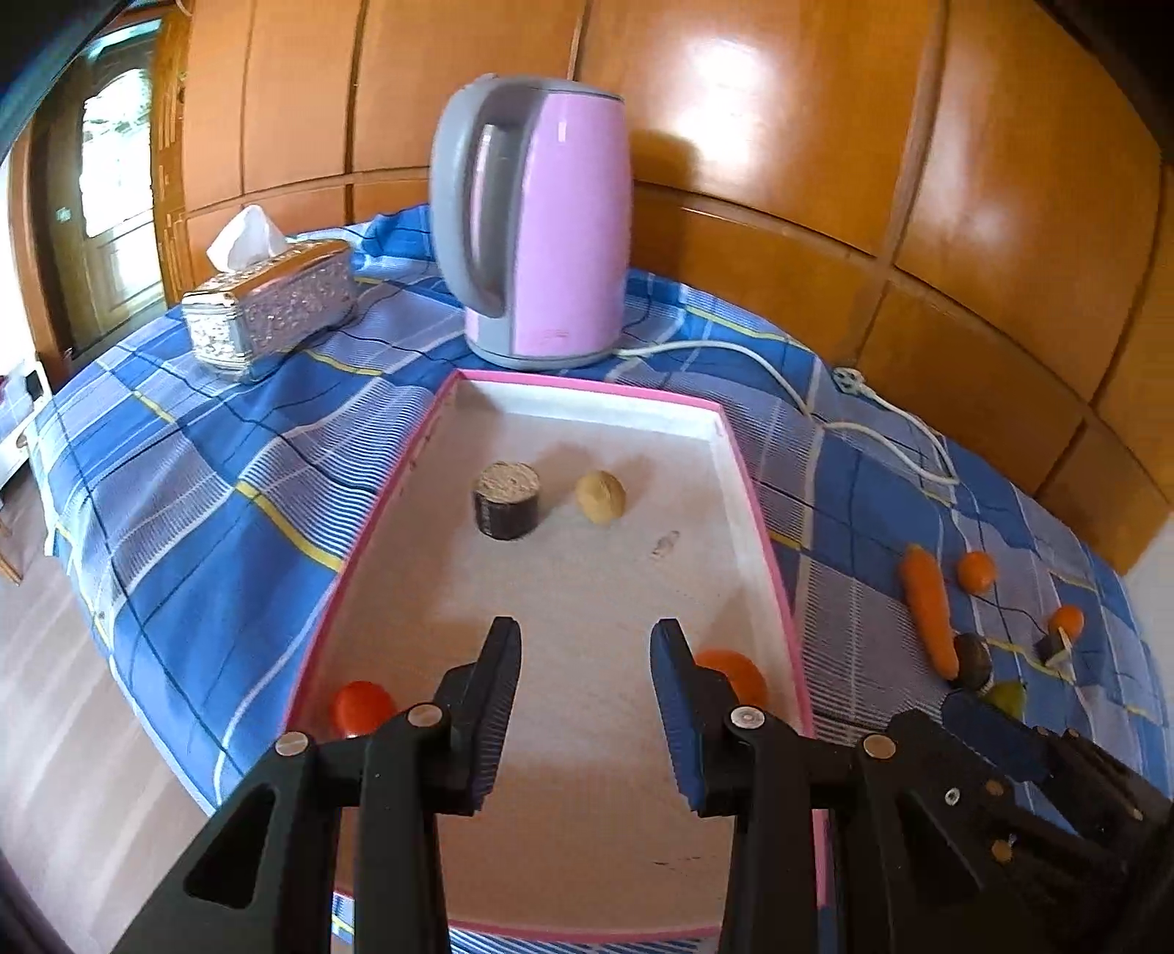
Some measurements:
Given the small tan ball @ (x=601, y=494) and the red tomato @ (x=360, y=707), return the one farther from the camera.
the small tan ball

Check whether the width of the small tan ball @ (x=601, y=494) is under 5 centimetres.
yes

